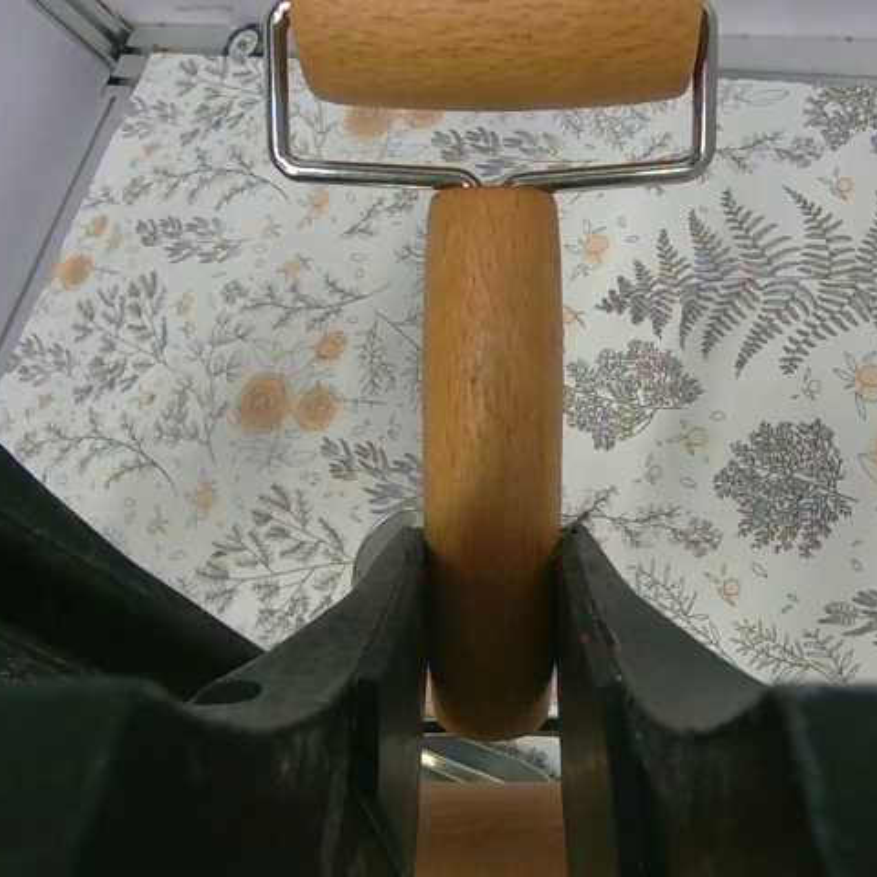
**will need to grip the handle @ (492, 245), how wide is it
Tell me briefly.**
The handle @ (492, 245) measures 2.2 cm across.

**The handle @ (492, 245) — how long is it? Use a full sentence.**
The real-world length of the handle @ (492, 245) comes to approximately 8.9 cm.

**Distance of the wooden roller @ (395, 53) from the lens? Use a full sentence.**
The photo places the wooden roller @ (395, 53) at a depth of 11.2 cm.

